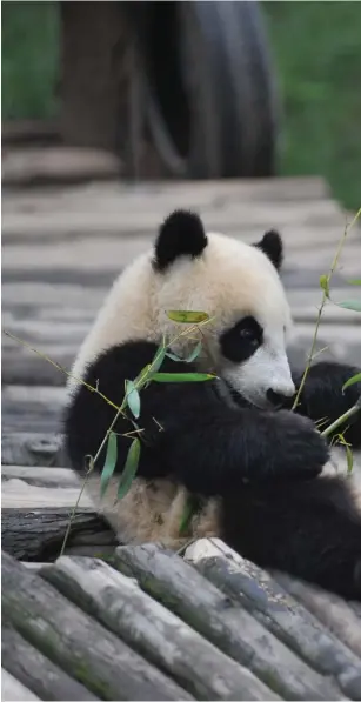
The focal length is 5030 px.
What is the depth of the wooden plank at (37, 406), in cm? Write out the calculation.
Edges: (1, 409), (64, 409)
True size ≈ 12.5 cm
Size in the image = 64 − 1 = 63 px
Distance from the camera = focal length × true size / size in the image = 5030 × 12.5 / 63 = 998.0 cm
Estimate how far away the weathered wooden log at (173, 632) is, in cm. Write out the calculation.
Edges: (60, 557), (245, 700)
True size ≈ 38.5 cm
Size in the image = √((245 − 60)² + (700 − 557)²) = 234 px
Distance from the camera = focal length × true size / size in the image = 5030 × 38.5 / 234 = 827.6 cm
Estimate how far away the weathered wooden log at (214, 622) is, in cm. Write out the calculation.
Edges: (129, 547), (322, 699)
True size ≈ 40.7 cm
Size in the image = √((322 − 129)² + (699 − 547)²) = 246 px
Distance from the camera = focal length × true size / size in the image = 5030 × 40.7 / 246 = 832.2 cm
